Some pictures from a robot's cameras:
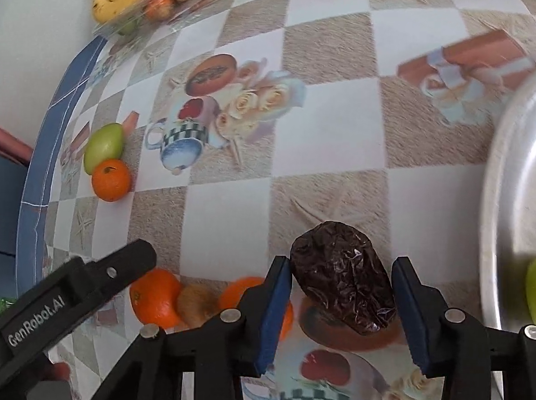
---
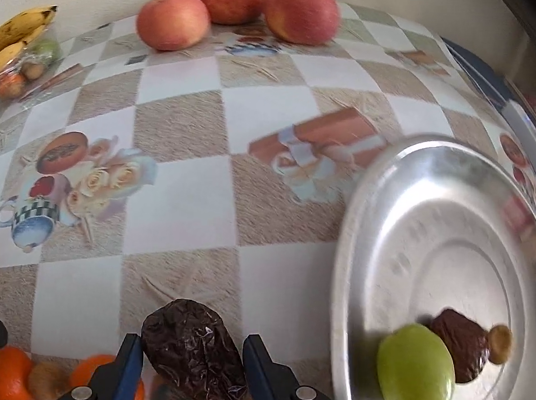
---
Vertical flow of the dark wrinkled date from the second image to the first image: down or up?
Up
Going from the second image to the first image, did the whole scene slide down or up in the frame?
Up
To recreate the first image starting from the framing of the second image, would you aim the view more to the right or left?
Left
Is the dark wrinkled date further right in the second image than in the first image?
No
